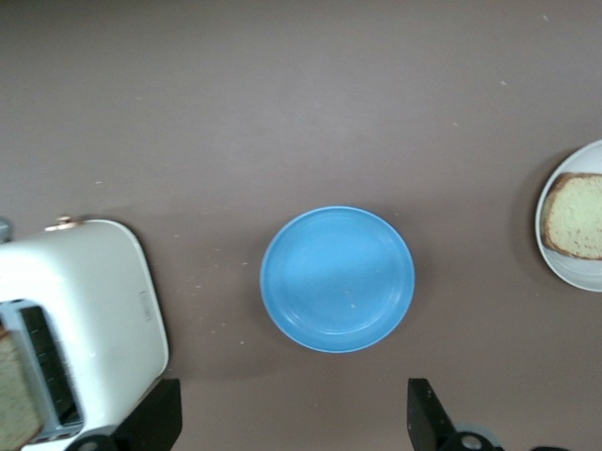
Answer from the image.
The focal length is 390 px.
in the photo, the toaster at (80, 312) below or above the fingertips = above
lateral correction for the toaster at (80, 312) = left
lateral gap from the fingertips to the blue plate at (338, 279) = 3cm right
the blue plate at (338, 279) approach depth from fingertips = 35cm
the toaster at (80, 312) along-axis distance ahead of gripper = 20cm
